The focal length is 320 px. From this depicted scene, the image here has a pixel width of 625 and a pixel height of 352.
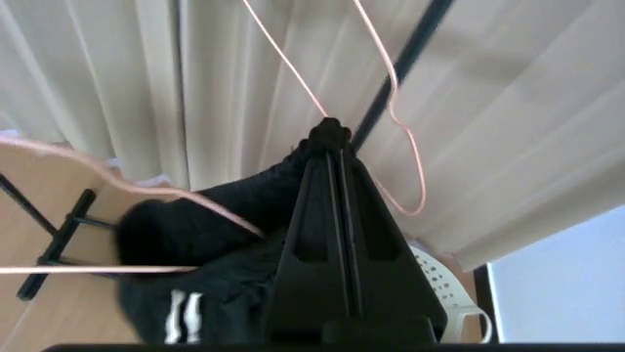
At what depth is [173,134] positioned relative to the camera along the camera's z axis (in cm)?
97.9

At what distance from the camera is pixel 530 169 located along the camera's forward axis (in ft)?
2.77

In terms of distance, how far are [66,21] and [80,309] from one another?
818 millimetres

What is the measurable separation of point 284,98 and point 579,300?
1013 millimetres

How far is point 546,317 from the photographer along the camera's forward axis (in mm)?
955

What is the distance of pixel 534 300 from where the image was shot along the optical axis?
1.00 metres

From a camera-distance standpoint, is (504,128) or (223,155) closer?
(504,128)

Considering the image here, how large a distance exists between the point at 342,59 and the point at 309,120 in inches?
9.28

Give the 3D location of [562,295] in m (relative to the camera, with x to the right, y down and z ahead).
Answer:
(0.755, 0.362, 0.926)

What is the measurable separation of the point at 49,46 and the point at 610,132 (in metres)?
1.31

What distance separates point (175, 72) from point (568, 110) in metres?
0.91

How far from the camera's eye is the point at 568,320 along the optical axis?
0.90 metres

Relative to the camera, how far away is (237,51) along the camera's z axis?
72.1 centimetres

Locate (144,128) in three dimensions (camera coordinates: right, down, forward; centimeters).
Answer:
(-52.6, -14.8, 97.9)

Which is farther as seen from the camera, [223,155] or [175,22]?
[223,155]

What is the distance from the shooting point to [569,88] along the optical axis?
641 millimetres

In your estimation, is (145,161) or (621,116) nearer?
(621,116)

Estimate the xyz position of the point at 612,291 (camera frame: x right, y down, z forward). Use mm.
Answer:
(796, 307, 813)

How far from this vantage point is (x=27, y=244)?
99.1 cm

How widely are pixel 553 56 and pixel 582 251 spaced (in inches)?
24.81

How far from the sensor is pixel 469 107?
0.73 m
